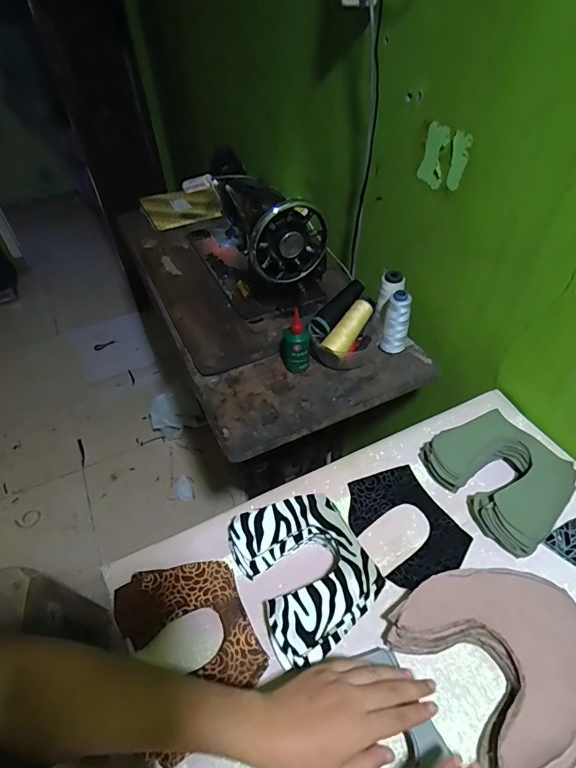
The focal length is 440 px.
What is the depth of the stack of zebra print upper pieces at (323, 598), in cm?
50.4
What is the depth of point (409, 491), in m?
0.554
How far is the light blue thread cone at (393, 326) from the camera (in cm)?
74.1
